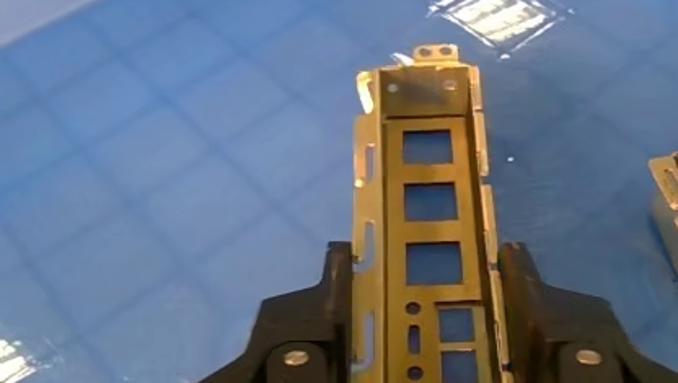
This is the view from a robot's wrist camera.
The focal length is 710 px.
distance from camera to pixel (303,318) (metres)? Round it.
0.13 metres
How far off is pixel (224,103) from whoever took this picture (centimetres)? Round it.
26 centimetres
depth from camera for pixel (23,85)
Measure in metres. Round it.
0.28 metres
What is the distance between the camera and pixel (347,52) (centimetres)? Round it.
27 centimetres
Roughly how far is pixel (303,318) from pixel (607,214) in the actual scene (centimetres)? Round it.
12 centimetres
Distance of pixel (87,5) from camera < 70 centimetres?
yep
